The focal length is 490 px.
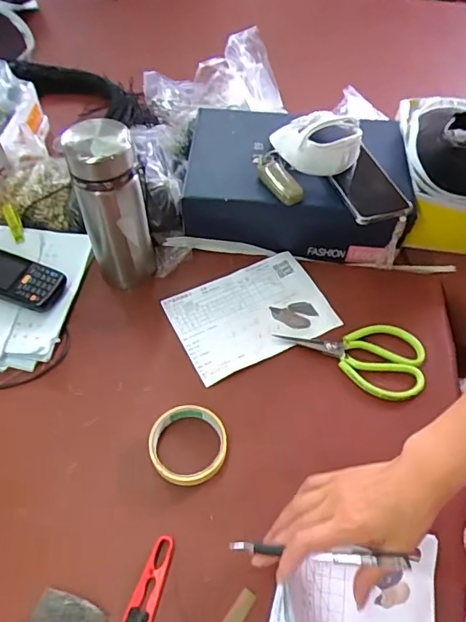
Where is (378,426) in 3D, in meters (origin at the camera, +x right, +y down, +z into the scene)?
(0.173, 0.137, 0.580)

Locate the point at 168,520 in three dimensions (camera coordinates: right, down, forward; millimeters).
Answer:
(-68, 222, 517)

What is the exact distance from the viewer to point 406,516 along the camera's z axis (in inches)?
16.52

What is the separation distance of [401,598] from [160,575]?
0.237 metres

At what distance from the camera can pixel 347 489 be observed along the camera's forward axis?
17.74 inches

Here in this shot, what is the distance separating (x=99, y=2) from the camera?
139.0 centimetres

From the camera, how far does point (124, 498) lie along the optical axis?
0.522 meters

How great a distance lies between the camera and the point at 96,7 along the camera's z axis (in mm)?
1407

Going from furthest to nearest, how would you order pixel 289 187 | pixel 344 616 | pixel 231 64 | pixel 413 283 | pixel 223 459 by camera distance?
pixel 231 64 → pixel 413 283 → pixel 289 187 → pixel 223 459 → pixel 344 616

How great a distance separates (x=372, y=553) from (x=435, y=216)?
0.475 m

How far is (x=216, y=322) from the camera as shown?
0.667 metres

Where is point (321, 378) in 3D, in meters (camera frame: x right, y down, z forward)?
(0.112, 0.085, 0.612)

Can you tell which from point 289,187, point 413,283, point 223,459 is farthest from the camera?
point 413,283

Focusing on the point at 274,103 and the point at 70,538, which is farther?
the point at 274,103

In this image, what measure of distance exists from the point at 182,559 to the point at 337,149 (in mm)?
516

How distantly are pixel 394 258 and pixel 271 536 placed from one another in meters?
0.429

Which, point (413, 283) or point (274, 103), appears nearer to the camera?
point (413, 283)

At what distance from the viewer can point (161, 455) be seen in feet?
1.814

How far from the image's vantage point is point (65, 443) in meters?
0.556

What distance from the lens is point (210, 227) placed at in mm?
715

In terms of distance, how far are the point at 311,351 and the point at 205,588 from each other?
29.7 cm

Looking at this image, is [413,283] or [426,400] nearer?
[426,400]

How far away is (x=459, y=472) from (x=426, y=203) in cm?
40.1
